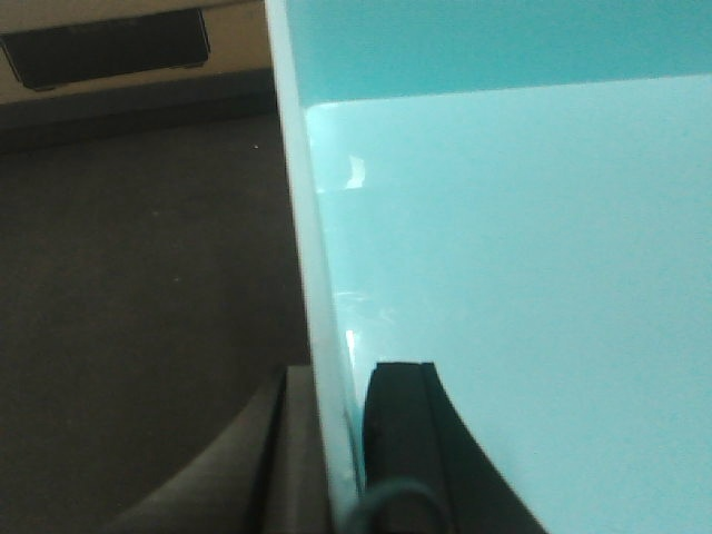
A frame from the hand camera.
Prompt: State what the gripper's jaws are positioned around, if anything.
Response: the wall of a turquoise bin

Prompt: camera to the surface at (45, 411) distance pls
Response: approx. 53.0 centimeters

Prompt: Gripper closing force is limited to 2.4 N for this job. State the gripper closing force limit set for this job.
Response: 2.4 N

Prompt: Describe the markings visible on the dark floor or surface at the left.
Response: a few small pale specks

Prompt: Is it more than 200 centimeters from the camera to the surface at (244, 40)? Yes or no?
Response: no

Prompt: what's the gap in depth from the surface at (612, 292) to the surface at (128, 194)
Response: approx. 53.7 centimeters

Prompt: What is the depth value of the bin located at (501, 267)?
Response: approx. 20.8 centimeters

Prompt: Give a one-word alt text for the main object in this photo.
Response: Bin

